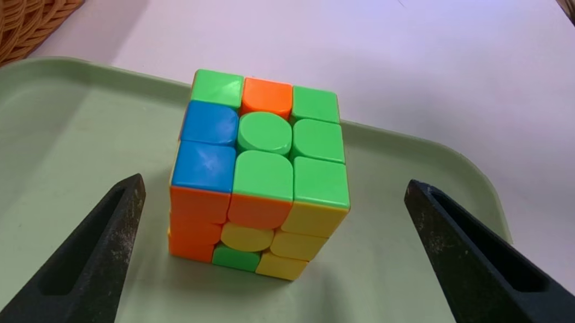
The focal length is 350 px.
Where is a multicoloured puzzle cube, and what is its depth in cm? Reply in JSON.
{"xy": [261, 194], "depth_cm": 10.6}
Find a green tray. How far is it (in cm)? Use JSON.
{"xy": [64, 124], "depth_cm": 18.1}
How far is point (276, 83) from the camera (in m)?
0.136
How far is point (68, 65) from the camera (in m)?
0.190
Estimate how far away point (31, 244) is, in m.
0.144
